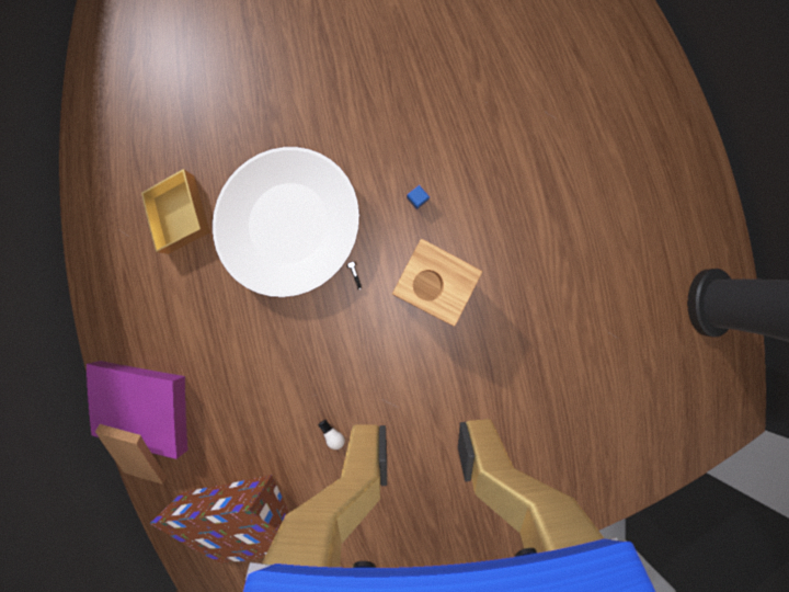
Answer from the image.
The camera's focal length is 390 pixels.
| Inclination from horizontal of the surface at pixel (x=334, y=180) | 36 deg |
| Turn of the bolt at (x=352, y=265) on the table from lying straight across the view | 70 deg |
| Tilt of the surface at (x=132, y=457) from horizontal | 34 deg |
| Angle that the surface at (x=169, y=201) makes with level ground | 0 deg |
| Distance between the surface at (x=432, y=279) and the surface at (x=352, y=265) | 8.6 cm |
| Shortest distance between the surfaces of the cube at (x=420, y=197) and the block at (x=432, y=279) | 4.0 cm |
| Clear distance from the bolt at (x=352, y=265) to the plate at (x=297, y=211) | 1.3 cm |
